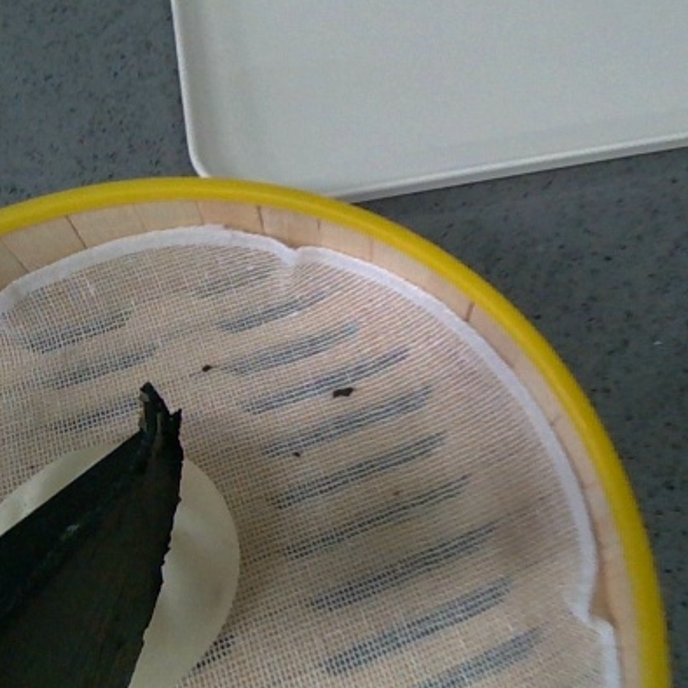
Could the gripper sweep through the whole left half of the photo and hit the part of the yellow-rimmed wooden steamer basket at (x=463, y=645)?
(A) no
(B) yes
A
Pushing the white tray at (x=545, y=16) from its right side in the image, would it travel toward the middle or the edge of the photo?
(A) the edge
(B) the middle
B
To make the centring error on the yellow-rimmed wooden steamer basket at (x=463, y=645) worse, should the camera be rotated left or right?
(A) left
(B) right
A
